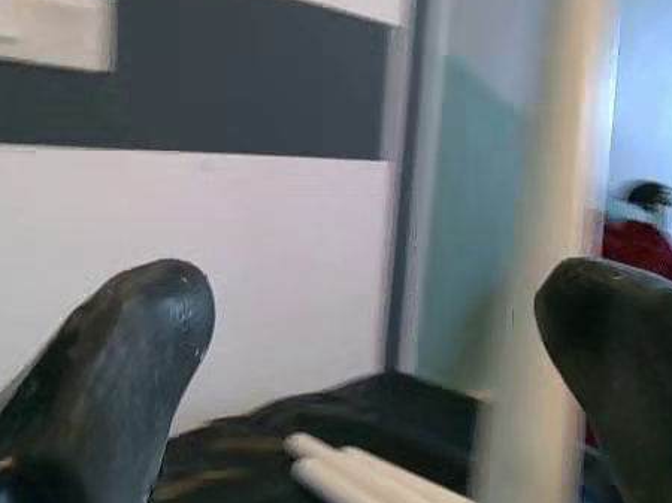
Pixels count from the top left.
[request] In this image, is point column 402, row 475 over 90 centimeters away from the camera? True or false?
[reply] false
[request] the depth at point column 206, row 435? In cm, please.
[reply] Roughly 74.3 centimeters from the viewpoint.
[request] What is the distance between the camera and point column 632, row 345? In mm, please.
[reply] I'd estimate 80 millimeters.
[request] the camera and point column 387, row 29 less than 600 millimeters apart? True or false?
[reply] false
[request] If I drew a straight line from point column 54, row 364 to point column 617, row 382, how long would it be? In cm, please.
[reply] Just about 7.1 centimeters.
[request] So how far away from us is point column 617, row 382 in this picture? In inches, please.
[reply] Looks like 3.3 inches.
